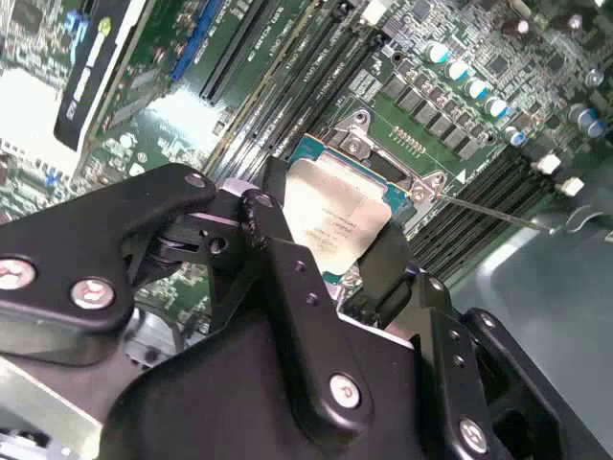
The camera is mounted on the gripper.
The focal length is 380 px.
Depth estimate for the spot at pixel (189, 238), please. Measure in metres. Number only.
0.100
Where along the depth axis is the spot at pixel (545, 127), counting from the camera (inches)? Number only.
7.7
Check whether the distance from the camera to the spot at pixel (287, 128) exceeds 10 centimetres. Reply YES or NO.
YES
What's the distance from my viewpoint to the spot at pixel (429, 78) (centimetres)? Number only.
18.4
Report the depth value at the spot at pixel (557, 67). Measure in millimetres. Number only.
180
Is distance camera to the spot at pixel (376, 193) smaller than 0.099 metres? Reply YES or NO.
NO
